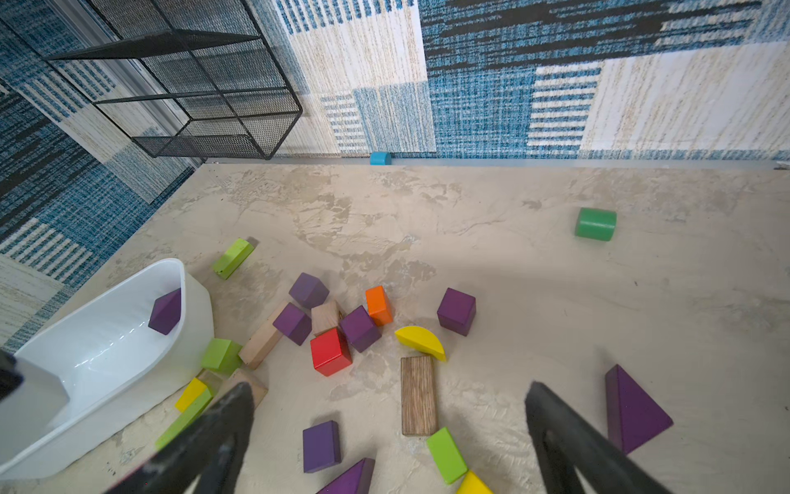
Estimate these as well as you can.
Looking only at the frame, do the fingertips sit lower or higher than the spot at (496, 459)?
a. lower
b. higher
b
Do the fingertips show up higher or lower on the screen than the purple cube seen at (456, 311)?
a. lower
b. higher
a
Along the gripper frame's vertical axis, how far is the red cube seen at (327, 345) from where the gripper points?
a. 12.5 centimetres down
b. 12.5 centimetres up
a
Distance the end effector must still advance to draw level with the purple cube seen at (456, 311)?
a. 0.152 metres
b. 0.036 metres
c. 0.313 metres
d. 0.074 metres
a
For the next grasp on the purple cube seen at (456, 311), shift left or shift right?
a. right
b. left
a
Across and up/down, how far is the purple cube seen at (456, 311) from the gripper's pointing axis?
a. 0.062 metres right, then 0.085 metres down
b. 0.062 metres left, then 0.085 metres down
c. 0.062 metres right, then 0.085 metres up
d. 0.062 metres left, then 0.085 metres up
a
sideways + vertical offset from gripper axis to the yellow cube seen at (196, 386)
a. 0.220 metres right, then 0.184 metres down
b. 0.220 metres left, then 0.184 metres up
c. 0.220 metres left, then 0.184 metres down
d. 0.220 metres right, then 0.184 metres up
c
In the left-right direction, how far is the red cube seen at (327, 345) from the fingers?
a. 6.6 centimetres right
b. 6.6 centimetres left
b
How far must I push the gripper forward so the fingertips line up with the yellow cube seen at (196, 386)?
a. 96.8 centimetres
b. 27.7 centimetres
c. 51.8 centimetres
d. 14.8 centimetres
d
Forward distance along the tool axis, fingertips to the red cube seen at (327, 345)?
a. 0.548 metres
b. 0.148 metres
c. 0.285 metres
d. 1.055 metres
b
